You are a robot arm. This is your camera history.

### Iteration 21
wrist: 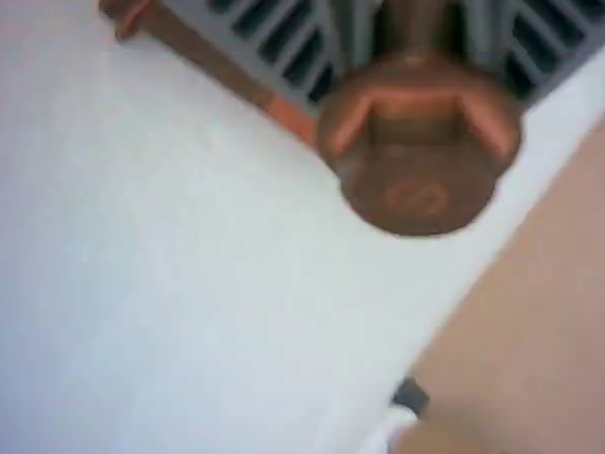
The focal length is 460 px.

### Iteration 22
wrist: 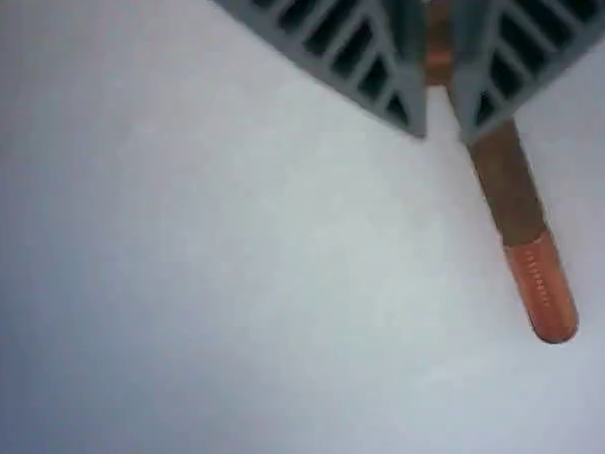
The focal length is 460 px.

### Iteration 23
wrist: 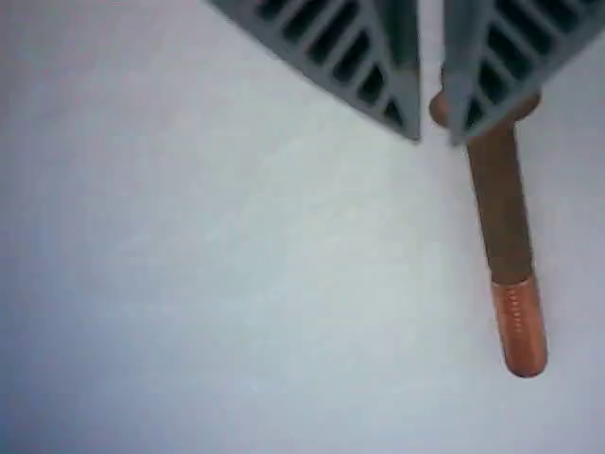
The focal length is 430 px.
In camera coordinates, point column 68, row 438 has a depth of 15.3 centimetres.
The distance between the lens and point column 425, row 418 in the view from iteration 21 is 23.7 centimetres.
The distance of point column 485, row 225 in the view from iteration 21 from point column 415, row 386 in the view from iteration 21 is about 9.0 centimetres.
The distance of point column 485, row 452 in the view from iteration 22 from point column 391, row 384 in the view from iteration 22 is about 3.6 centimetres.
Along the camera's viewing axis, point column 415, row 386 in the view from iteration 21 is 24.1 centimetres out.
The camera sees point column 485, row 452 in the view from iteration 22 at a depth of 15.5 centimetres.
